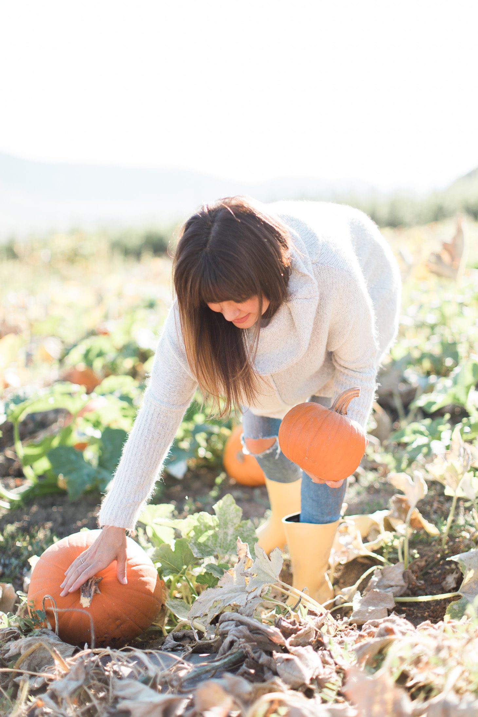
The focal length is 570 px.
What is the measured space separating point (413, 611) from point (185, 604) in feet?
2.23

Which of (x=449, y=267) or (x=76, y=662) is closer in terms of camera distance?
(x=76, y=662)

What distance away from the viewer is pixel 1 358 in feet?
13.6

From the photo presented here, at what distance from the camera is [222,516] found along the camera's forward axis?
5.85 ft

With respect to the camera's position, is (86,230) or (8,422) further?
(86,230)

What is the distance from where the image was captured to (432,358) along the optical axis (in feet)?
10.9

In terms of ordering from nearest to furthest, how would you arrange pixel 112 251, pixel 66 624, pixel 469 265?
pixel 66 624, pixel 469 265, pixel 112 251

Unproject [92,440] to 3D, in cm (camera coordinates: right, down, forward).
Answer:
(-71, 40, 275)

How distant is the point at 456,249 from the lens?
3.43 metres

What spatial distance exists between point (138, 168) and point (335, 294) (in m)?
67.6

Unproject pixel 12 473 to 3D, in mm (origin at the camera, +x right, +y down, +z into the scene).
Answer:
(-1278, 653, 3211)

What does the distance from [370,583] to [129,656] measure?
2.56 feet

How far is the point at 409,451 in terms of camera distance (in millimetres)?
2225

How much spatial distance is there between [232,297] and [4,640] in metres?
1.10

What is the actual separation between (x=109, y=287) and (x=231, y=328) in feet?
17.7

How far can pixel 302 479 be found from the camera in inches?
70.6

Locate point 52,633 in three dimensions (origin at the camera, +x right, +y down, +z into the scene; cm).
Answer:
(-49, 72, 148)

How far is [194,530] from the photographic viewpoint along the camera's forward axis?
1.80 m

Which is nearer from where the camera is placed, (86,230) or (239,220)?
(239,220)

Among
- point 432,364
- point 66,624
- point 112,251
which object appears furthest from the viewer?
point 112,251

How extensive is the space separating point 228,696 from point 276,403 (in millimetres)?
1014

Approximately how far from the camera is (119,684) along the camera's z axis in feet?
3.55

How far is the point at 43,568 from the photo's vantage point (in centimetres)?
161
